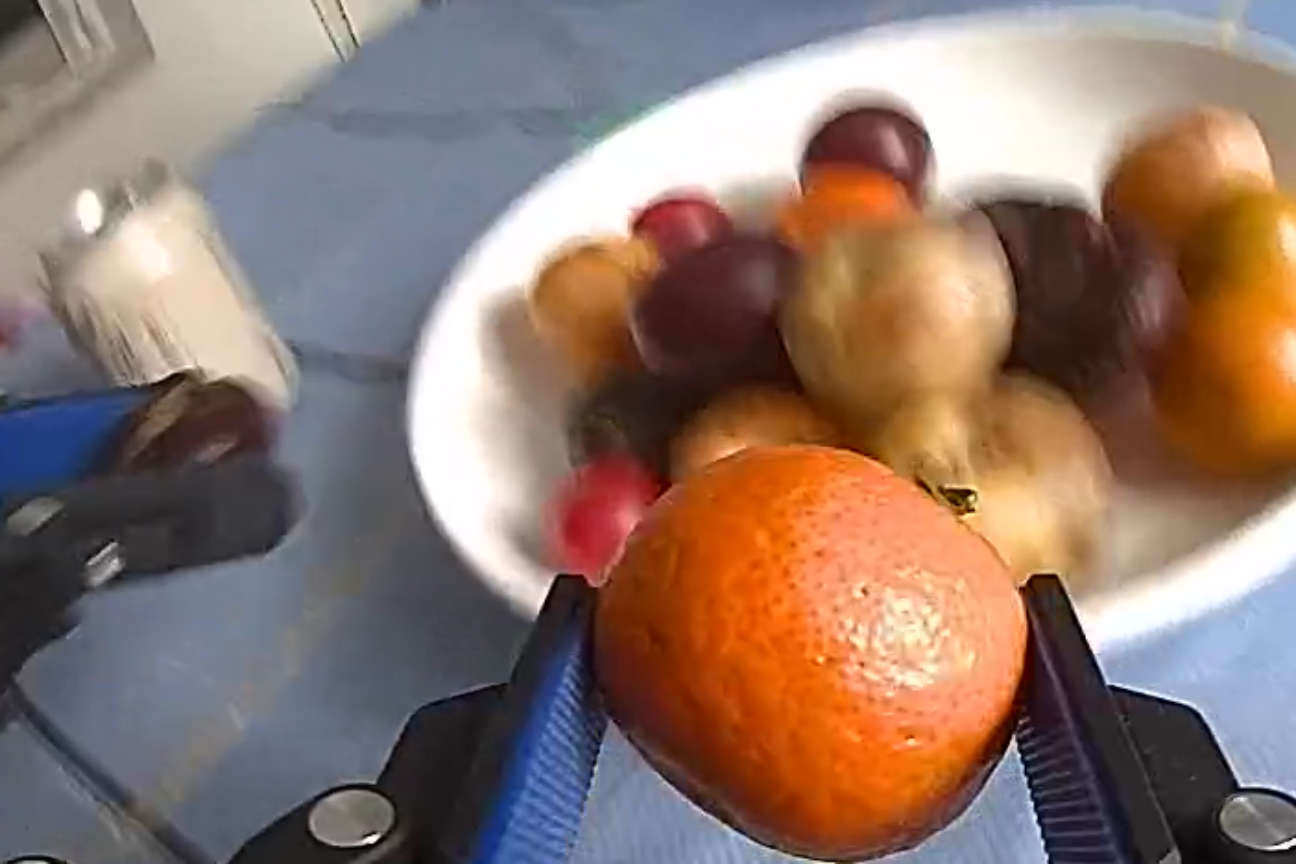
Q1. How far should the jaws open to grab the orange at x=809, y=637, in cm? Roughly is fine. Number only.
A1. 4

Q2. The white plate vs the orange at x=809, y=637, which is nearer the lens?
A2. orange

